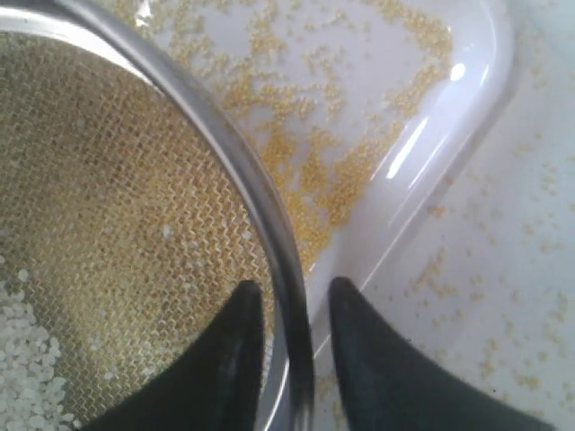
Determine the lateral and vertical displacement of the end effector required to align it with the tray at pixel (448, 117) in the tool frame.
right: 4.9 centimetres, up: 4.9 centimetres
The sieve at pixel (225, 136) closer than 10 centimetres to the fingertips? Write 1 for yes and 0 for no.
1
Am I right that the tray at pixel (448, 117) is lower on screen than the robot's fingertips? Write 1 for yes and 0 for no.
0
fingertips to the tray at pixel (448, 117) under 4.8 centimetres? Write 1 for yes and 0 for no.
0
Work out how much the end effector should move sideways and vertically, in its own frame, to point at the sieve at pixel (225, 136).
left: 2.0 centimetres, up: 4.4 centimetres
